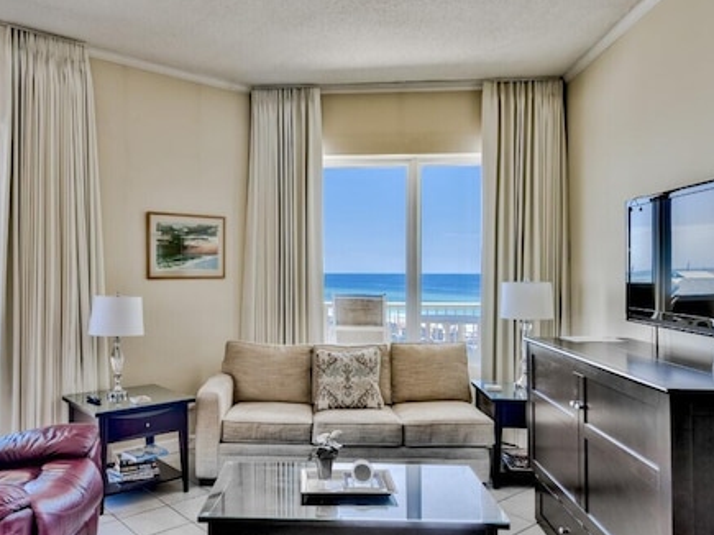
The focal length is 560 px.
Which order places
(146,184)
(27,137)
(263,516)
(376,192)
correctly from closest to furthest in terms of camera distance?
(263,516) < (27,137) < (146,184) < (376,192)

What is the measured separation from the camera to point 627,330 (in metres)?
3.57

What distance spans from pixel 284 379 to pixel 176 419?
2.94ft

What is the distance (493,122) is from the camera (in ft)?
14.9

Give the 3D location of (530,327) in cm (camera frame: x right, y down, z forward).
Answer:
(129, 45, 436)

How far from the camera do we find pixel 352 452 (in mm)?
3558

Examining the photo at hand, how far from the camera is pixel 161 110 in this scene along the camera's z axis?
13.6ft

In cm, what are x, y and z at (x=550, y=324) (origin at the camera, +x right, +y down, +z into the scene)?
(148, 44, 452)

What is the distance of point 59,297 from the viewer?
11.4ft

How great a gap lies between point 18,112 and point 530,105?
12.1 feet

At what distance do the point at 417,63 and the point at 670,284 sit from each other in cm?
236

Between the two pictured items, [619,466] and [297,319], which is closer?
[619,466]

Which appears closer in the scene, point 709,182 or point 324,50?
point 709,182

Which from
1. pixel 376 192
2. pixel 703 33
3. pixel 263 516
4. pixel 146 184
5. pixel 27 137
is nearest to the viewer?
pixel 263 516

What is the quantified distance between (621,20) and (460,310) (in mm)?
2338

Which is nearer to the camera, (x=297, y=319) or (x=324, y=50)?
(x=324, y=50)

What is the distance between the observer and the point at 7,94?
10.7 feet

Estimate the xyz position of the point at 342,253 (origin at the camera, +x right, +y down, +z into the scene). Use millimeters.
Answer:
(-137, -119, 4797)

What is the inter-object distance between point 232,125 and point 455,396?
276cm

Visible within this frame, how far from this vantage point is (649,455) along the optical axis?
1.98 metres

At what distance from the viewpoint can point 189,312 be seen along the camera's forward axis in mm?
4285

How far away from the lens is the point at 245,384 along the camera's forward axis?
403 centimetres

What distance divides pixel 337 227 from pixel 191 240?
124 centimetres
